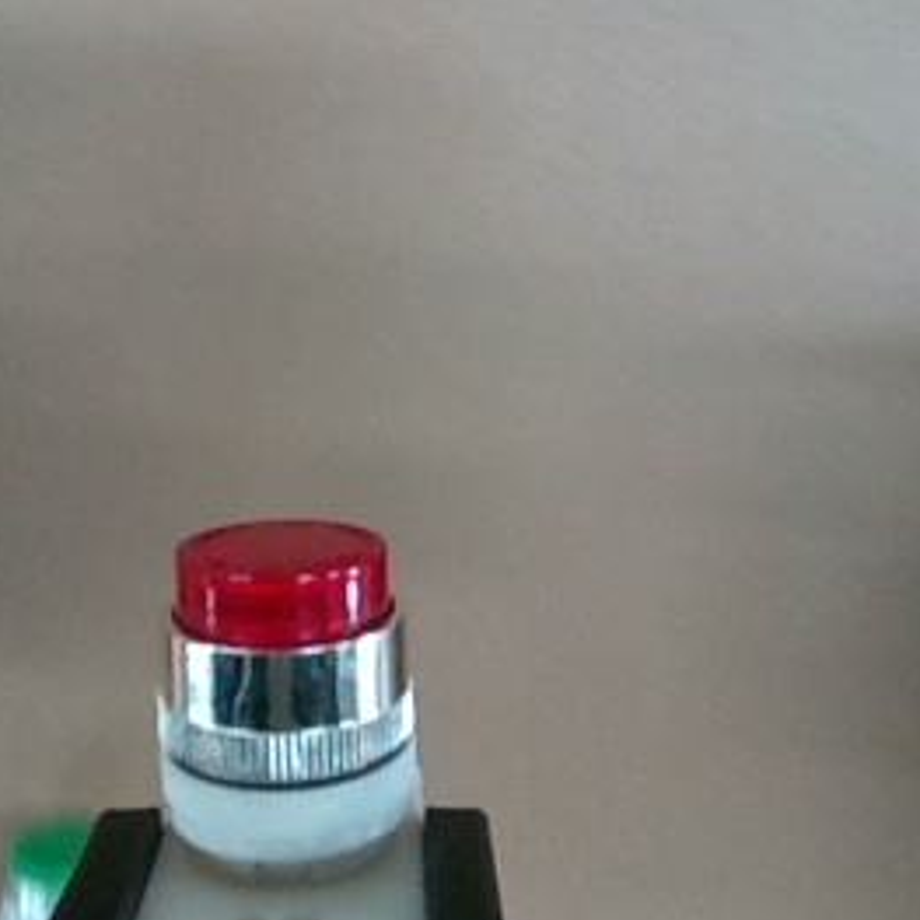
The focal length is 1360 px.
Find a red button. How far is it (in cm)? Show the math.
Position in the image: (288, 634)
Endpoints: (176, 585), (390, 585)
Span in pixels = 390 − 176 = 214 px
True span ≈ 2.3 cm
Depth = focal length × true span ÷ span in pixels = 1360 × 2.3 ÷ 214 = 14.6 cm
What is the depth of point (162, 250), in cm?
30.3
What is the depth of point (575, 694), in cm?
33.0
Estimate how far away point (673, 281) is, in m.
0.303
